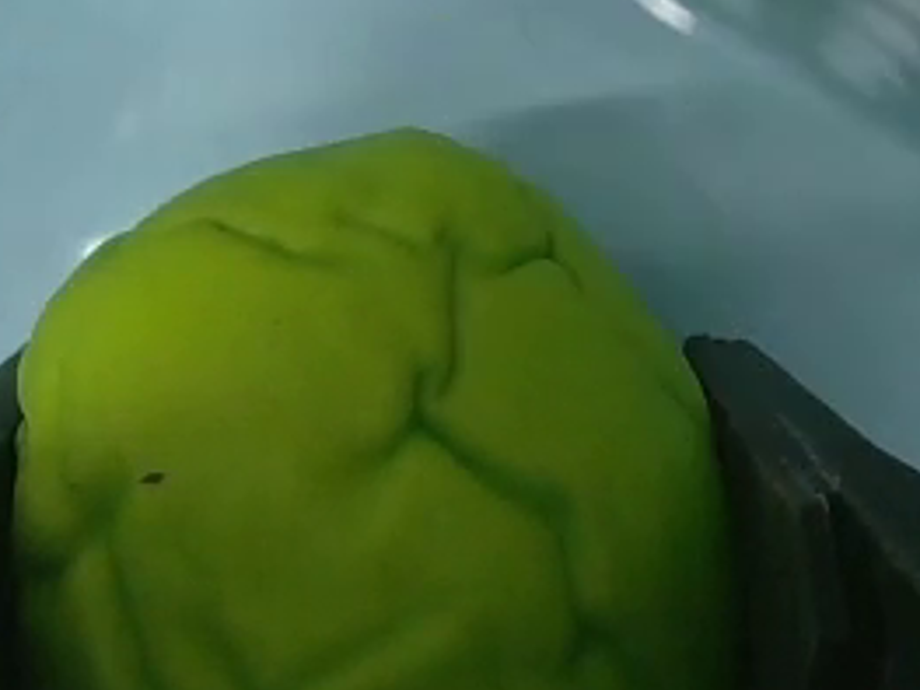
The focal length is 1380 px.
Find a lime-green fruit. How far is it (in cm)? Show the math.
Pixel: (376, 548)
Edges: (23, 611), (714, 482)
Apparent span = sqrt((714 - 23)^2 + (611 - 482)^2) = 703 px
Physical span: about 5.3 cm
Depth = focal length * physical span / apparent span = 1380 * 5.3 / 703 = 10.4 cm
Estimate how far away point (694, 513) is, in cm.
10.6
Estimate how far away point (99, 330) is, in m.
0.11
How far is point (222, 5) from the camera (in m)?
0.17
